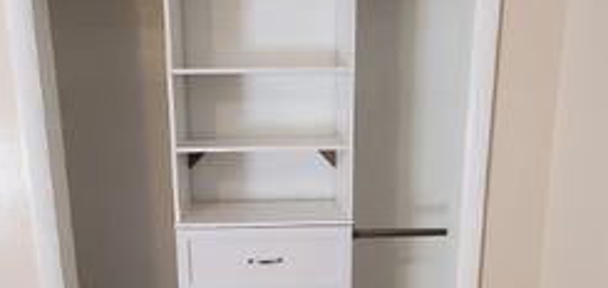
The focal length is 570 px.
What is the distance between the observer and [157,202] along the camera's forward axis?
219 centimetres

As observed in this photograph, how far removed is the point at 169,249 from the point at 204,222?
16.8 inches

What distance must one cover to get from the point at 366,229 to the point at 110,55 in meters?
1.16

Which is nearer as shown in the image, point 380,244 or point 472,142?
point 472,142

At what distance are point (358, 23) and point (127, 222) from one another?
1.16m

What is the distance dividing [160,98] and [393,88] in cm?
88

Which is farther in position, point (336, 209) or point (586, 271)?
point (336, 209)

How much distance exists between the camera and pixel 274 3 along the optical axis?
213 centimetres

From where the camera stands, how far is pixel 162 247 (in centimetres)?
221

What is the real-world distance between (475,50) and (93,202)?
4.89 ft

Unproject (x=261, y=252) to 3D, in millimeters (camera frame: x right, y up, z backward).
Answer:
(-146, -372, -1877)

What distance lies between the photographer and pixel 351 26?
187 cm

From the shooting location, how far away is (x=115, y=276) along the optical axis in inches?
87.1

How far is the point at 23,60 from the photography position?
146 cm

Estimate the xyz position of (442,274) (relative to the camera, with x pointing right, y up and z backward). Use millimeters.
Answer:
(566, -542, -2283)

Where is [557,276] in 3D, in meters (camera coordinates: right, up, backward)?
(0.68, -0.36, -1.51)

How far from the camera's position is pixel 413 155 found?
7.29ft

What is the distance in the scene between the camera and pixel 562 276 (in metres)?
1.49

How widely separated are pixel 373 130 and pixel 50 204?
3.95ft

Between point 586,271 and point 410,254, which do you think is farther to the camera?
point 410,254

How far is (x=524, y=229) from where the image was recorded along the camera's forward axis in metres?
1.58
